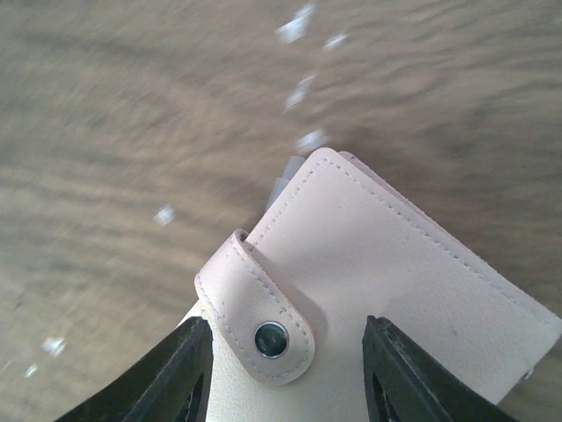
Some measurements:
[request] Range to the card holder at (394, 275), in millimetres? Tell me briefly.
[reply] The camera sees the card holder at (394, 275) at a depth of 92 millimetres.
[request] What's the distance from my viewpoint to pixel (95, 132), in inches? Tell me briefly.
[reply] From where the picture was taken, pixel (95, 132) is about 6.1 inches away.
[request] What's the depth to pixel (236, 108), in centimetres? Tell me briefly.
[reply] The range from the camera to pixel (236, 108) is 13.4 centimetres.
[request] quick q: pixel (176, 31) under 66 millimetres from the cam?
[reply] No.
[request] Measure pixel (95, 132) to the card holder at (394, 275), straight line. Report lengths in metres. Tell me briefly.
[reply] Pixel (95, 132) and the card holder at (394, 275) sit about 0.137 metres from each other.
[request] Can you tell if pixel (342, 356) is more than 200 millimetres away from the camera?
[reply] No.
